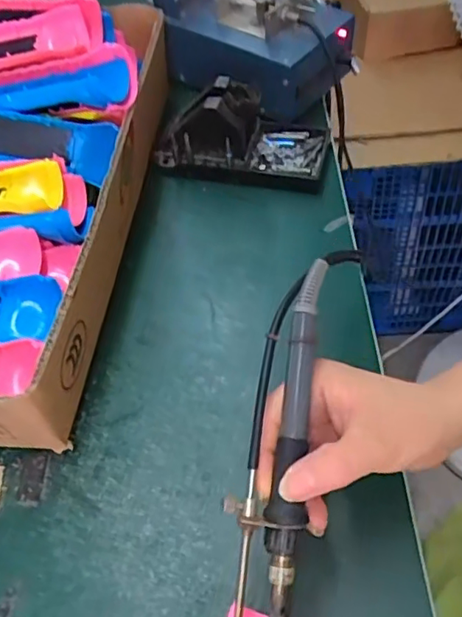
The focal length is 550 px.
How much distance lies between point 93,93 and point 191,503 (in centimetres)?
29.8

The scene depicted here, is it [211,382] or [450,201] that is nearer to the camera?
[211,382]

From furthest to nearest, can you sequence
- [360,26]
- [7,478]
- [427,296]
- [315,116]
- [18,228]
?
1. [427,296]
2. [360,26]
3. [315,116]
4. [18,228]
5. [7,478]

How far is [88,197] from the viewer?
451 mm

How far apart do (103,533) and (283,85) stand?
16.12 inches

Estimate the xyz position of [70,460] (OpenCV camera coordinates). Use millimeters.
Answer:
(-105, 99, 364)

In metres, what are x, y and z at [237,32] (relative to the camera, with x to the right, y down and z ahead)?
(0.006, -0.264, 0.524)

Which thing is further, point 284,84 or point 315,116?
point 315,116

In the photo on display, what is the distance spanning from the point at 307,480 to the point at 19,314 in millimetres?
236

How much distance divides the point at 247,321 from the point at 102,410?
0.124m

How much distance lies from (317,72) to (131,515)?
0.418 metres

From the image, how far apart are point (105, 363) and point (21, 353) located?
0.241ft

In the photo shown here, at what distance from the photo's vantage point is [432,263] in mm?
1030

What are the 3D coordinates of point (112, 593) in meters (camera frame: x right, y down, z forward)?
(-0.067, 0.162, 0.319)

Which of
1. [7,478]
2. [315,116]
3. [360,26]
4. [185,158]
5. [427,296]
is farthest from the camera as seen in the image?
[427,296]

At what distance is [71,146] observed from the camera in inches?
18.31

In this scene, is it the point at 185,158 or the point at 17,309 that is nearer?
the point at 17,309

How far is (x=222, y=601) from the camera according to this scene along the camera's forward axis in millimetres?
308

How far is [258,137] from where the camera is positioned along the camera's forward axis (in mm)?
531

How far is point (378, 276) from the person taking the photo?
1062mm

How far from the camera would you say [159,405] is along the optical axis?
38.6 cm

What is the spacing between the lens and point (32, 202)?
407 millimetres

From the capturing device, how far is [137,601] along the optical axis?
315mm
